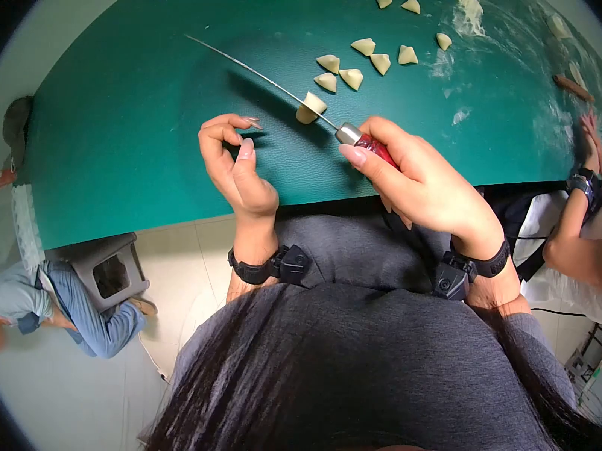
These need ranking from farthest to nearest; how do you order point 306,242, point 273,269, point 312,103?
1. point 306,242
2. point 273,269
3. point 312,103

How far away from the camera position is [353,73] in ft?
0.725

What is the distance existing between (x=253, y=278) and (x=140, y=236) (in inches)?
55.44

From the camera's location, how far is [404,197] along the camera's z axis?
0.159 metres

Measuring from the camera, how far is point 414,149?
153 mm

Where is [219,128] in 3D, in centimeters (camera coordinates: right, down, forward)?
(-7.5, -8.8, 18.8)

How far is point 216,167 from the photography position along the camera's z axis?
201 mm

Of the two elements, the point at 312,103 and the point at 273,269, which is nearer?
the point at 312,103

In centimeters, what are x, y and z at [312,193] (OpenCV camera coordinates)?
(1.4, -3.9, 28.0)

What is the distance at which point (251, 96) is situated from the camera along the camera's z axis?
258mm

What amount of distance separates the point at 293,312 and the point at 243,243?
105 millimetres

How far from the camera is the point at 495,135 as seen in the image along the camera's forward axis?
23.0 centimetres

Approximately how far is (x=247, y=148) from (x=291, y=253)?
146 mm

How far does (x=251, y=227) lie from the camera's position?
0.257 m

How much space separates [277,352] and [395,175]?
0.171 metres

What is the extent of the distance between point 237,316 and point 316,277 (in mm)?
131

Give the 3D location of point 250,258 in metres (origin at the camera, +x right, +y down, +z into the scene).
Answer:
(-0.063, 0.040, 0.280)

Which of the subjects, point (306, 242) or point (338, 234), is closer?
point (338, 234)

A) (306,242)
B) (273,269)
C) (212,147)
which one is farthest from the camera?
(306,242)

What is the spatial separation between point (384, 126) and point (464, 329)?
191 mm

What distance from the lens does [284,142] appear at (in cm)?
26.9

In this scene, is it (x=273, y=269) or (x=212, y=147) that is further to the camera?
(x=273, y=269)

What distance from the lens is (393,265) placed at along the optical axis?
30.9 centimetres
